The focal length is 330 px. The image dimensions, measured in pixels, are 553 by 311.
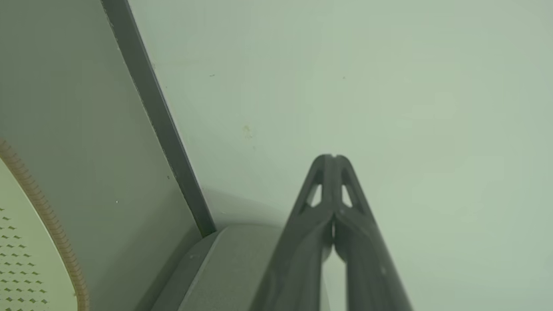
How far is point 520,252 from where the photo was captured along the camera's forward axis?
0.680 meters

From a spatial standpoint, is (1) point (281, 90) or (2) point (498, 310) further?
(2) point (498, 310)

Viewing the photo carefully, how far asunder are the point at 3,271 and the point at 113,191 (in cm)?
26.0

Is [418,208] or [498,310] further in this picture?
[498,310]

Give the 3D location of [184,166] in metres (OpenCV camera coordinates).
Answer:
(-0.216, 0.026, 0.820)

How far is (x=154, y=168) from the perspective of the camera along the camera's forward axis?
2.582 ft

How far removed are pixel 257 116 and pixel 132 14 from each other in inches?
11.92

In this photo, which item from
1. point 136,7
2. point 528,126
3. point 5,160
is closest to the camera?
point 5,160

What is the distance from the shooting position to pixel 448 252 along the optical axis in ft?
2.448

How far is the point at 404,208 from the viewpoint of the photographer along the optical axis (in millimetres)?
718

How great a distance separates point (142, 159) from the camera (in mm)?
753

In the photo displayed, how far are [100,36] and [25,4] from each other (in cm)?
13.9

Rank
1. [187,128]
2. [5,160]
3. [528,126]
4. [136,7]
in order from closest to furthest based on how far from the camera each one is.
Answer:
1. [5,160]
2. [528,126]
3. [136,7]
4. [187,128]

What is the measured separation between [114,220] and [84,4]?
40.0 cm

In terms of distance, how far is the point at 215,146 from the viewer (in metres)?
0.770

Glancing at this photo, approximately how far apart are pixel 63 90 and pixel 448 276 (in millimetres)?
927

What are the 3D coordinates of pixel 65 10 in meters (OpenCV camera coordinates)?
(-0.350, -0.242, 0.583)

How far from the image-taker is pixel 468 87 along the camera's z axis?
0.541 m

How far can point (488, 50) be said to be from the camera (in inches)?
19.64

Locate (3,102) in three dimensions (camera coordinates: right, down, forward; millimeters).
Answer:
(-377, -74, 494)

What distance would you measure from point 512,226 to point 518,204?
0.063 m

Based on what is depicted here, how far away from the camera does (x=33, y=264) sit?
412mm

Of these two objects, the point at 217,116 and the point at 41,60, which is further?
the point at 217,116
